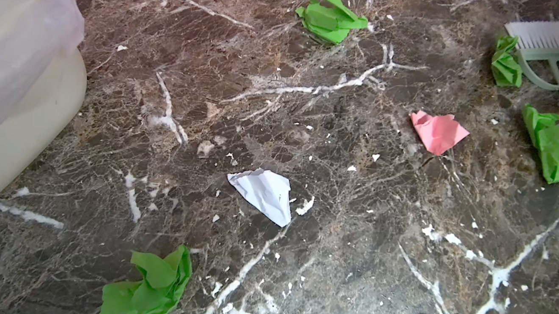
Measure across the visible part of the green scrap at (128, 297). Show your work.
Physical size ≈ 5.4 cm
Edges: (103, 288), (169, 312)
Size in pixels = √((169 − 103)² + (312 − 288)²) = 70 px
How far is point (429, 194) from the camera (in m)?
0.276
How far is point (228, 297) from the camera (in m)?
0.227
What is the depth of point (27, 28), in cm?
13.9
